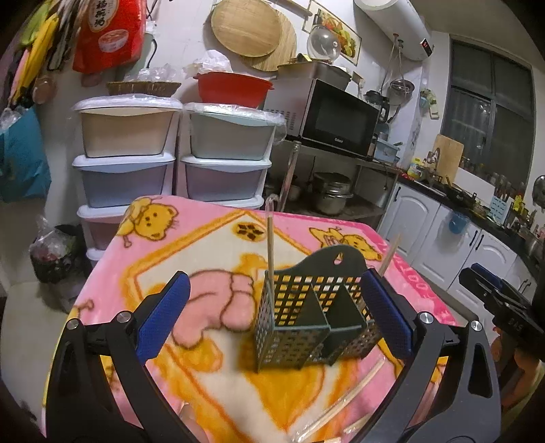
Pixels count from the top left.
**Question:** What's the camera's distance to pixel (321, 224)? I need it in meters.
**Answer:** 0.67 meters

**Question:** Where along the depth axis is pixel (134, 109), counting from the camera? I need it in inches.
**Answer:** 17 inches

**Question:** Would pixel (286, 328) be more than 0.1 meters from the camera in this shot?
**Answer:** Yes

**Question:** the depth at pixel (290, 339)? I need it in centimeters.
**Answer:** 19 centimeters

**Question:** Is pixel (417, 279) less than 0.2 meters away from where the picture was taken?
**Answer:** No

